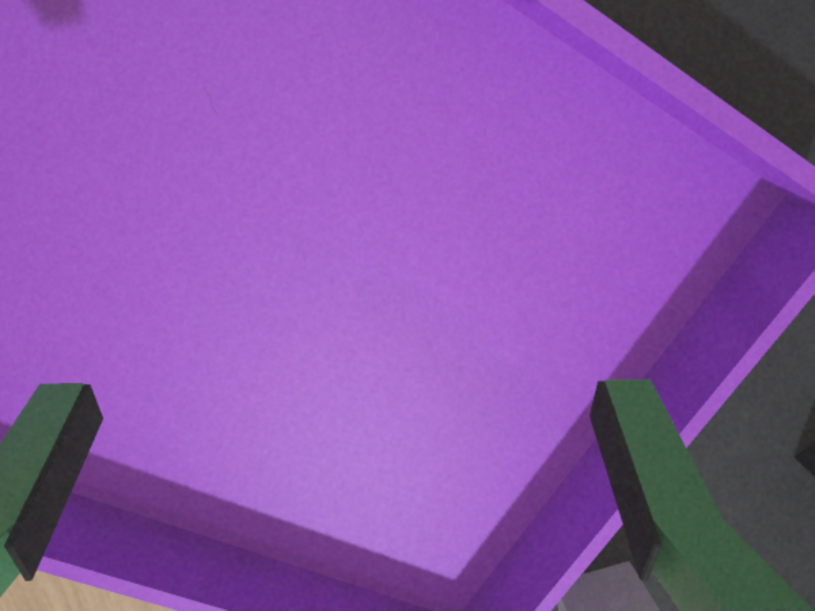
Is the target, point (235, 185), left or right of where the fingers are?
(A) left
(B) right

A

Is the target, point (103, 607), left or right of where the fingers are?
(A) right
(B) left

B

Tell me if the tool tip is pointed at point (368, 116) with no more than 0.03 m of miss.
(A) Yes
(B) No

A

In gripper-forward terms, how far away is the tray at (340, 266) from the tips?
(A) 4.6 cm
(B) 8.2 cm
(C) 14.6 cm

B

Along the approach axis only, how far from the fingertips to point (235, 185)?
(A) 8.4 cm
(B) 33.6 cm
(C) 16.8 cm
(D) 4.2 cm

A

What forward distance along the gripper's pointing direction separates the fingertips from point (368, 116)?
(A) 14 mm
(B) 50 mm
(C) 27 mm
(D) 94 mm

D

